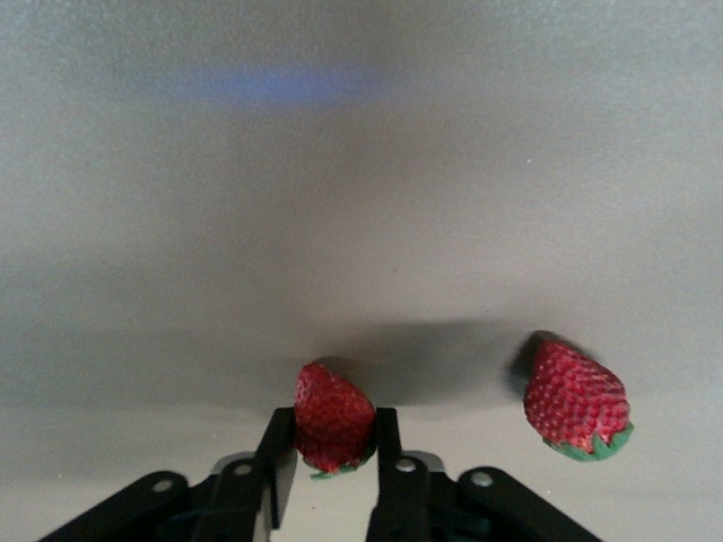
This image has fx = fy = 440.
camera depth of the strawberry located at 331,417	142 mm
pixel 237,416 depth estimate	173 mm
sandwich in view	No
